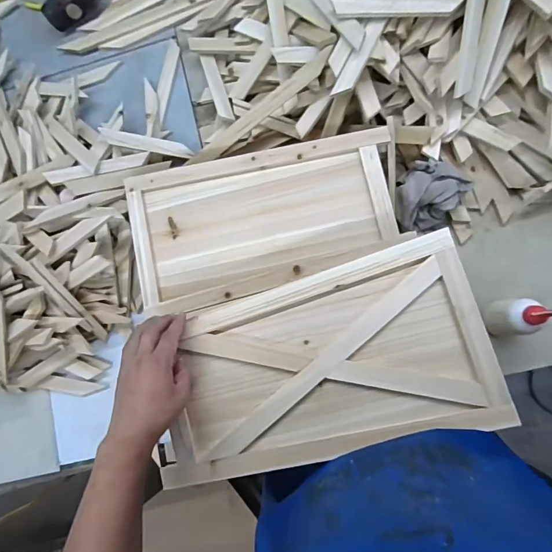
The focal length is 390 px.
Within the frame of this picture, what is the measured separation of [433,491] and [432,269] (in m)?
0.27

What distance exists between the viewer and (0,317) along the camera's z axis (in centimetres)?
64.4

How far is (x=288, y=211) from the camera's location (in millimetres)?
649

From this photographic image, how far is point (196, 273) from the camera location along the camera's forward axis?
2.160ft

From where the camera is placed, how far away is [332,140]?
65.1cm

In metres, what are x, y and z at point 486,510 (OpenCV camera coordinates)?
(0.173, 0.195, 0.322)

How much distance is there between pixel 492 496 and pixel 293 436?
0.770 ft

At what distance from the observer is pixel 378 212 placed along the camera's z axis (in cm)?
63.1

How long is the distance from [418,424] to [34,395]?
27.43 inches

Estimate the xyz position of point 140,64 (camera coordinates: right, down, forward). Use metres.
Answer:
(-0.279, -0.432, 0.806)

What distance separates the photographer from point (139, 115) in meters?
0.78

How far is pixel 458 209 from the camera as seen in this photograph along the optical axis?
27.76 inches

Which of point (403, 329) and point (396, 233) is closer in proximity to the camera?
point (403, 329)

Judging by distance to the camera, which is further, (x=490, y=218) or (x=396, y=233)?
(x=490, y=218)

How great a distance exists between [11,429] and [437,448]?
2.532ft

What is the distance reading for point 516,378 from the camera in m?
1.27

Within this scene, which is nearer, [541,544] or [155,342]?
[541,544]

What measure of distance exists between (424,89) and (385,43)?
96mm

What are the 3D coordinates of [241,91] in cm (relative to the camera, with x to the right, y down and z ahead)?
(-6.7, -34.2, 74.0)

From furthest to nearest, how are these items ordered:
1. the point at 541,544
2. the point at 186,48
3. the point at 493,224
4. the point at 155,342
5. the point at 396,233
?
the point at 186,48
the point at 493,224
the point at 396,233
the point at 155,342
the point at 541,544

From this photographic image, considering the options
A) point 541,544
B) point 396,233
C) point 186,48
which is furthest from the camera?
point 186,48

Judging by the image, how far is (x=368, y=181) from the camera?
0.64 meters

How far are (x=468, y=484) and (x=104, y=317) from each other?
62.3 centimetres
